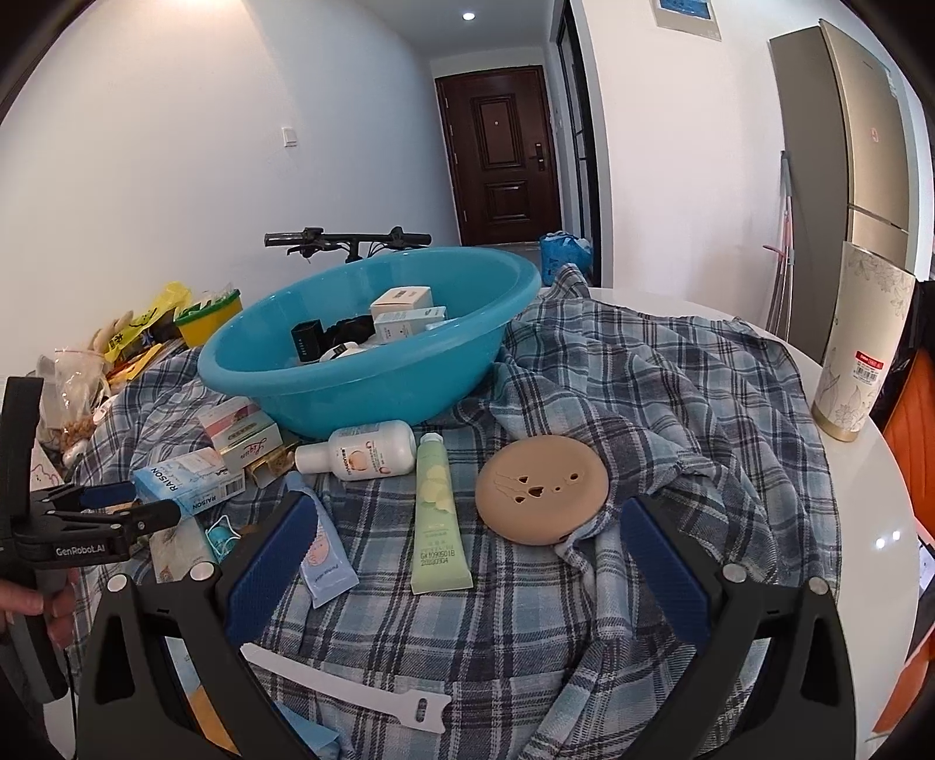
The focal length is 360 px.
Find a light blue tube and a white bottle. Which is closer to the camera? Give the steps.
Light blue tube: pixel (329, 573), depth: about 17.9 cm
White bottle: pixel (365, 452), depth: about 23.4 cm
Depths: 17.9 < 23.4
Closer to the camera: light blue tube
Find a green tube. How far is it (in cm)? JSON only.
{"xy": [439, 568], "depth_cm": 17.9}
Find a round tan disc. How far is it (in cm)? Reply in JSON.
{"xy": [540, 486], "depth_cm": 20.3}
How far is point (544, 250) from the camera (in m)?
2.57
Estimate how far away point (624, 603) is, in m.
0.14
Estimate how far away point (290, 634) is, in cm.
15.0
